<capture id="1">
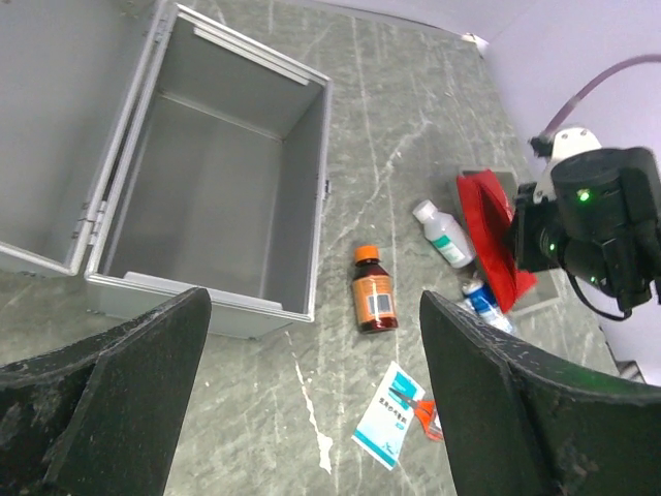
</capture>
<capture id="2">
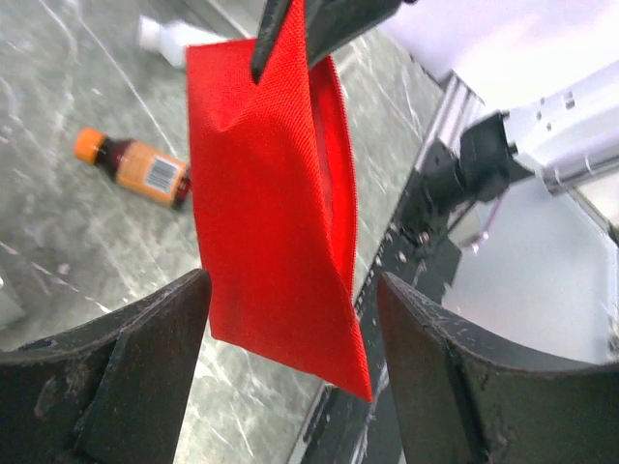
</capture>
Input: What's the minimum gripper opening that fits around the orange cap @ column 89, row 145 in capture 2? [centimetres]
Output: 1.8 centimeters
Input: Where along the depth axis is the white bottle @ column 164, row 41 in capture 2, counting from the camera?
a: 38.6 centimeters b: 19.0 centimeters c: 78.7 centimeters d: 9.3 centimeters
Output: a
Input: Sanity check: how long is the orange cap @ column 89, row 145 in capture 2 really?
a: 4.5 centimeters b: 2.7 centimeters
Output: b
